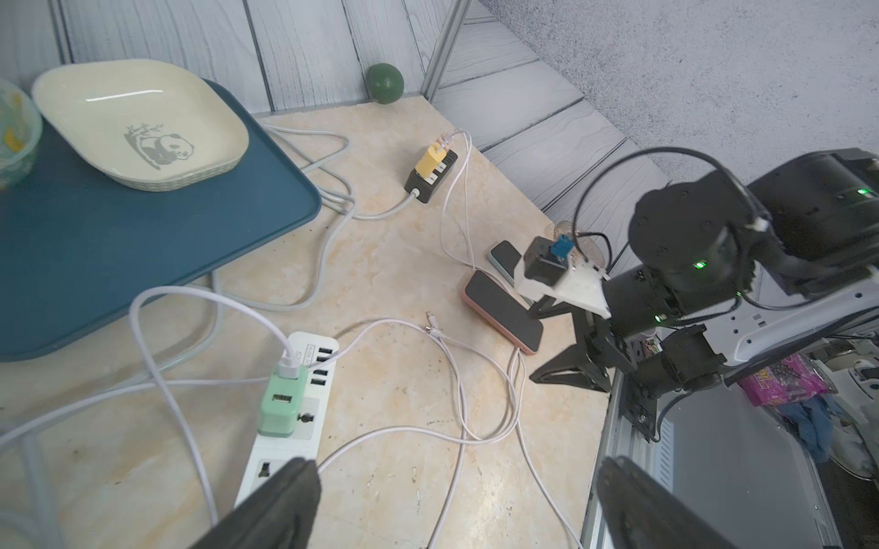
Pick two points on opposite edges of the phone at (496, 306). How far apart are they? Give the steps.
Actual size: about 14.3 cm
Endpoints: (468, 282), (539, 342)
Size in the image = sqrt((539 - 468)^2 + (342 - 282)^2) = 93 px
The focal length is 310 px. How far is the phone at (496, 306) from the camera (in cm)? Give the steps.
Distance = focal length * actual size / size in the image = 310 * 14.3 / 93 = 47.7 cm
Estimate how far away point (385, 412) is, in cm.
32.8
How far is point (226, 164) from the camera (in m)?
0.33
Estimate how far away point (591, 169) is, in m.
0.72
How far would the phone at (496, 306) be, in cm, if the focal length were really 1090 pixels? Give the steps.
Distance = focal length * actual size / size in the image = 1090 * 14.3 / 93 = 167.6 cm
